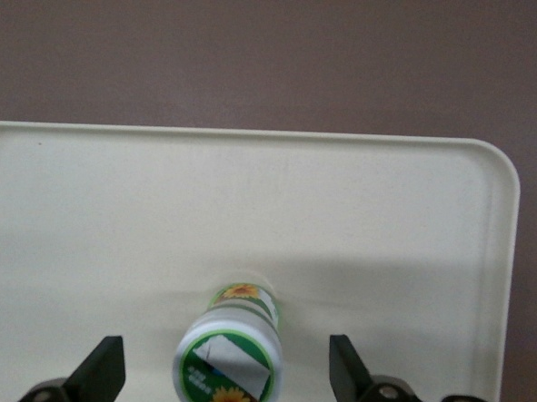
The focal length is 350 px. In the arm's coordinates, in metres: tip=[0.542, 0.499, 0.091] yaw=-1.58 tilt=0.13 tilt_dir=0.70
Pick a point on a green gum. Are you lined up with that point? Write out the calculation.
Green gum: pixel (229, 372)
Going straight down, the gripper lands at: (232, 328)
Gap right in the image ≈ -0.002 m
Gap up in the image ≈ -0.022 m
Image right, in the arm's axes = (cos(yaw), sin(yaw)) = (cos(-1.58), sin(-1.58)) = (-0.009, -1.000)
Image up, in the arm's axes = (-sin(yaw), cos(yaw)) = (1.000, -0.009)
Move = gap right * image right + gap up * image up = -0.002 * (-0.009, -1.000) + (-0.022) * (1.000, -0.009) = (-0.022, 0.002) m
Target = tip + move = (0.542, 0.499) + (-0.022, 0.002) = (0.520, 0.501) m
Length of the move = sqrt((-0.022)^2 + 0.002^2) = 0.022 m
Lined up (within 0.02 m)? 0.022 >= 0.02, so no
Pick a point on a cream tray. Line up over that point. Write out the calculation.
Cream tray: pixel (65, 228)
Going straight down, the gripper lands at: (232, 328)
Gap right in the image ≈ -0.134 m
Gap up in the image ≈ 0.045 m
Image right, in the arm's axes = (cos(yaw), sin(yaw)) = (cos(-1.58), sin(-1.58)) = (-0.009, -1.000)
Image up, in the arm's axes = (-sin(yaw), cos(yaw)) = (1.000, -0.009)
Move = gap right * image right + gap up * image up = -0.134 * (-0.009, -1.000) + 0.045 * (1.000, -0.009) = (0.046, 0.134) m
Target = tip + move = (0.542, 0.499) + (0.046, 0.134) = (0.588, 0.633) m
Length of the move = sqrt(0.046^2 + 0.134^2) = 0.142 m
Lined up already (within 0.02 m)? 0.142 >= 0.02, so no
